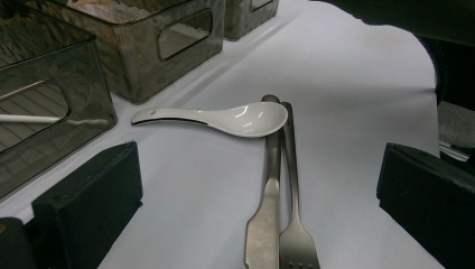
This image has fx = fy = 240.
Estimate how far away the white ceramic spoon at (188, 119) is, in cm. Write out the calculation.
Physical span ≈ 13.7 cm
Edges: (131, 119), (287, 119)
Apparent span = 287 - 131 = 156 px
Distance from the camera = focal length · physical span / apparent span = 240 · 13.7 / 156 = 21.1 cm
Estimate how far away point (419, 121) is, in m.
0.256
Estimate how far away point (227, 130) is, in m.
0.212
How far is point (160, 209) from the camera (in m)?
0.161
